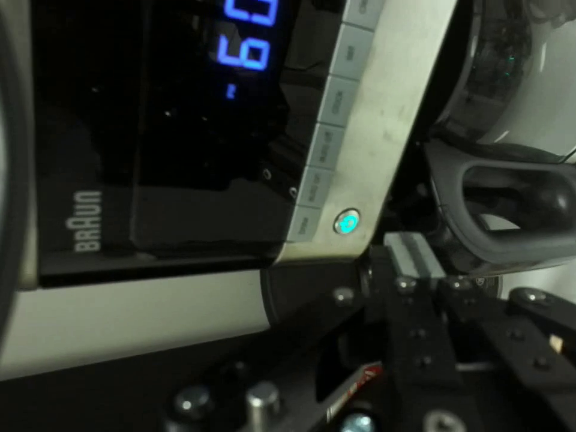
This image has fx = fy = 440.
### I'd like to know the distance between the round power button at (346, 222) and the carafe handle at (529, 245).
A. 7 centimetres B. 11 centimetres C. 4 centimetres
B. 11 centimetres

### what is distance of the point at (443, 280) to the camera
A. 20 centimetres B. 13 centimetres
B. 13 centimetres

### Need to know the nearer one: the carafe handle at (529, 245) or the round power button at (346, 222).
A. the round power button B. the carafe handle
A. the round power button

### Which object, the point at (289, 179) or the point at (36, 54), has more distance to the camera?
A. the point at (289, 179) B. the point at (36, 54)
A. the point at (289, 179)

